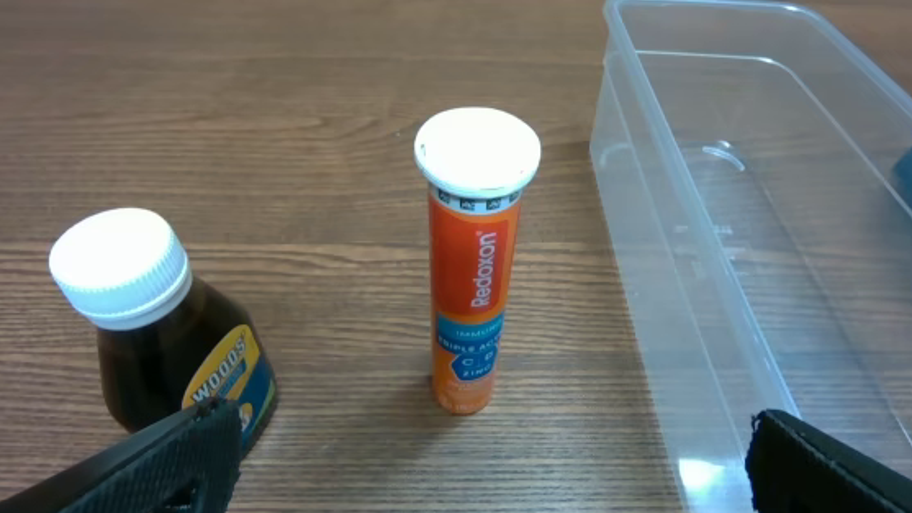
Q1. Is there more horizontal room between the white cap at (118, 263) and the right edge of the photo than between it and the left edge?
A1. yes

Q2. Which direction, right or left, would you tug the white cap at (118, 263) to get it nearer the middle of the image?
A2. right

